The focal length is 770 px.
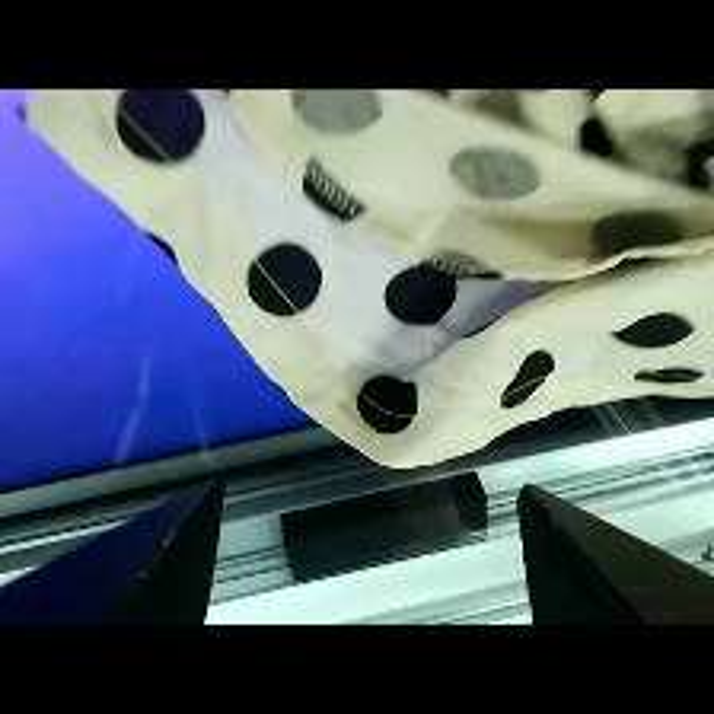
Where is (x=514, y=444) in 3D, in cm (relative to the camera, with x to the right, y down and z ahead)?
(8.5, 3.5, 36.1)

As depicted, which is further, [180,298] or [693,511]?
[693,511]

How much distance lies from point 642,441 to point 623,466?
1.7cm

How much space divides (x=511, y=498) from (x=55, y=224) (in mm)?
248

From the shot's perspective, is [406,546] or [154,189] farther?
[406,546]

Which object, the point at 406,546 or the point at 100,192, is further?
the point at 406,546

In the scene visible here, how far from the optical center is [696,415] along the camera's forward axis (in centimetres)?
37.2

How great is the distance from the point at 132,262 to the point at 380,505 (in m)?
0.169

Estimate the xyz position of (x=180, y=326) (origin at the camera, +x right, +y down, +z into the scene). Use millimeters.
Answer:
(-59, -17, 293)

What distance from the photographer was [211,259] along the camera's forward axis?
0.867 ft

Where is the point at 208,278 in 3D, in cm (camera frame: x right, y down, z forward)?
(-4.4, -3.2, 26.8)

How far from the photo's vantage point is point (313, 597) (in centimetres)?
39.7

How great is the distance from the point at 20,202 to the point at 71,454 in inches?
4.60

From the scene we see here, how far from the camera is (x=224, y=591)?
0.381 meters

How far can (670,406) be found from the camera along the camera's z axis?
366mm

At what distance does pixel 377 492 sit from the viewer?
362 millimetres

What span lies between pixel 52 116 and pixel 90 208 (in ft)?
0.107

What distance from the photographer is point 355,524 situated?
1.217ft

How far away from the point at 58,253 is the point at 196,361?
0.068m

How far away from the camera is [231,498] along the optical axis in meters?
0.351

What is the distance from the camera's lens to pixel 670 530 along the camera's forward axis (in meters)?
0.418
